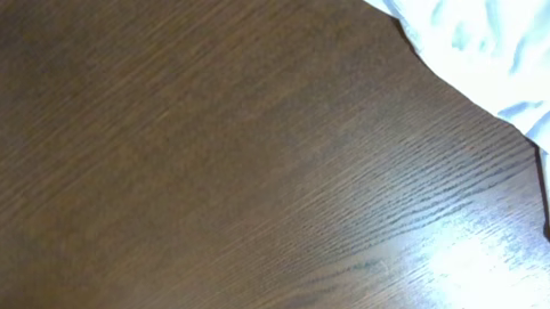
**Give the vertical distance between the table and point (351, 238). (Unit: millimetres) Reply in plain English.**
It's 0 mm up.

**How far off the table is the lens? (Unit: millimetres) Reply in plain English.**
The camera is at 246 mm.

